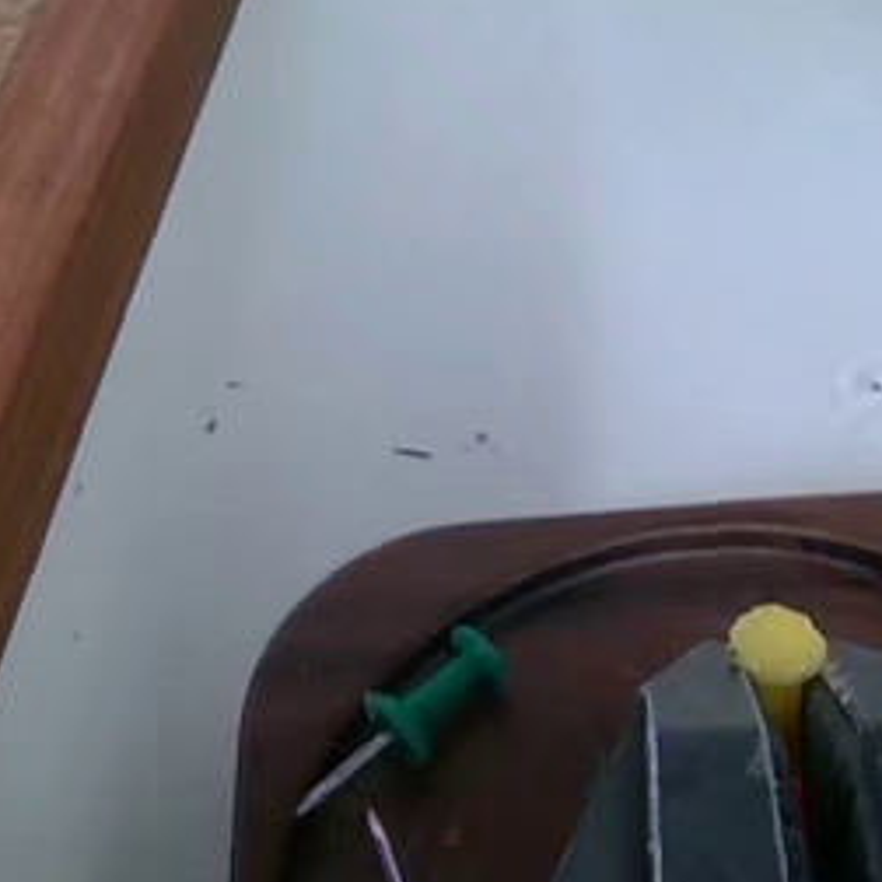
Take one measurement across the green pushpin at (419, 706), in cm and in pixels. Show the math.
Real size: about 2.1 cm
Opposite edges: (324, 802), (487, 639)
Apparent size = sqrt((487 - 324)^2 + (802 - 639)^2) = 231 px
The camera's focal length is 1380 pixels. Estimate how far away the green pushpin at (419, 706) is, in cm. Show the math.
Depth = focal length * real size / apparent size = 1380 * 2.1 / 231 = 12.5 cm
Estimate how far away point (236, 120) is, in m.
0.183
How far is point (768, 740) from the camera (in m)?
0.082
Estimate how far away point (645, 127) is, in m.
0.186
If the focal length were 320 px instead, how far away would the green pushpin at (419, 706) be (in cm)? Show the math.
Depth = focal length * real size / apparent size = 320 * 2.1 / 231 = 2.9 cm
